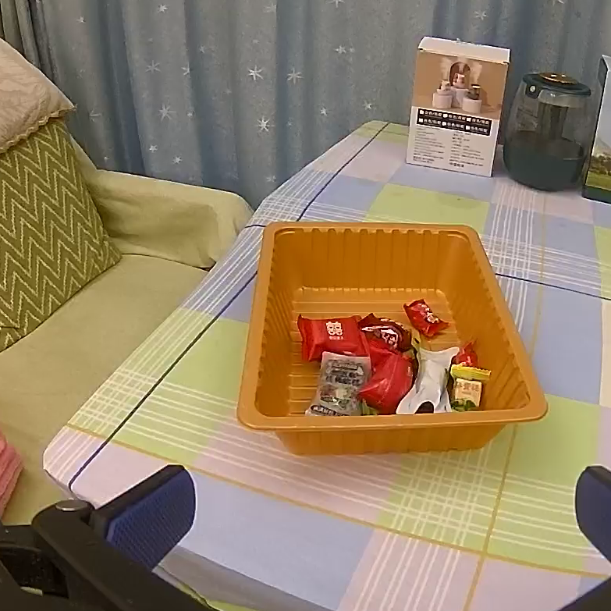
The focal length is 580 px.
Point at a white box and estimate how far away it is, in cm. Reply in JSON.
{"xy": [460, 79], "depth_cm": 78.2}
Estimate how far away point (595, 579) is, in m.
0.360
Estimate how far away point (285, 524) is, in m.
0.387
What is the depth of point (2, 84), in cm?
89.7
